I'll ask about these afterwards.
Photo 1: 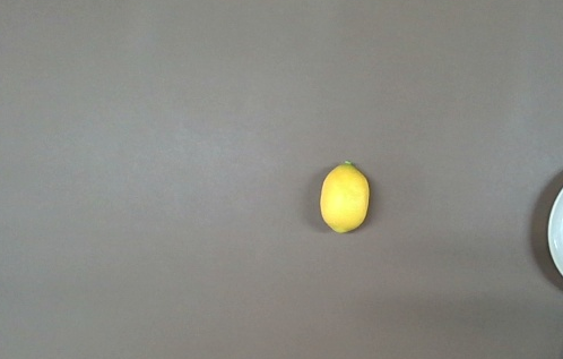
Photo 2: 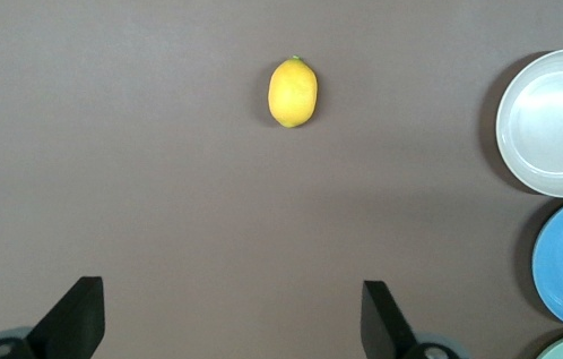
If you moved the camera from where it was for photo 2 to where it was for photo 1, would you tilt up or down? up
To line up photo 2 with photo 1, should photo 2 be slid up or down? down
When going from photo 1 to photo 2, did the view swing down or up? down
